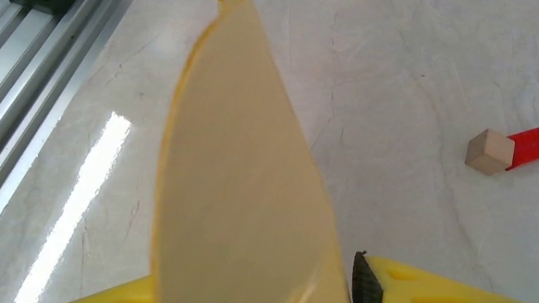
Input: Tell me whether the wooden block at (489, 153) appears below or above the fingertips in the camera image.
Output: Above
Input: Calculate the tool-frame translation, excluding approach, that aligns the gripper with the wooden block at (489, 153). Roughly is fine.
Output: Right by 0.19 m, down by 0.09 m
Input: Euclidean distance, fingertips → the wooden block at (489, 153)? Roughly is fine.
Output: Approx. 0.32 m
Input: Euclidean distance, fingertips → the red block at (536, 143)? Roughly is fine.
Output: Approx. 0.38 m
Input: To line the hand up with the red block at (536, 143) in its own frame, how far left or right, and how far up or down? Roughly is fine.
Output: Right by 0.26 m, down by 0.09 m
